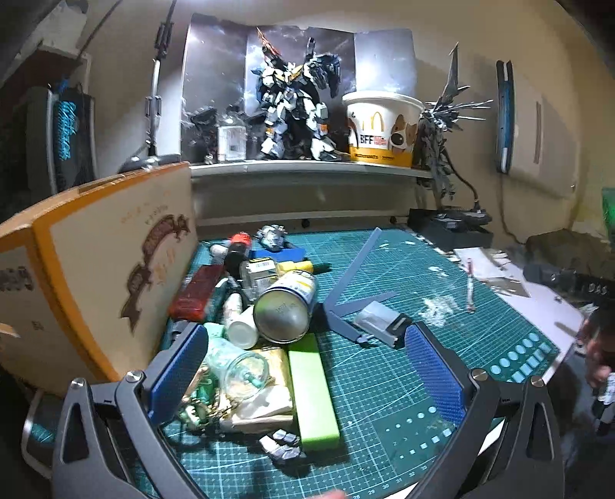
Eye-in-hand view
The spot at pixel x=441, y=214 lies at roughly 18.4 in from the camera.
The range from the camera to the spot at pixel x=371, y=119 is 14.7 in.
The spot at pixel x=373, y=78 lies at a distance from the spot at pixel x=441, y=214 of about 15.1 in.
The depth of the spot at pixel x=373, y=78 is 18.1 in.
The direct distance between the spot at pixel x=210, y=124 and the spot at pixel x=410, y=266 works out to 17.2 in.
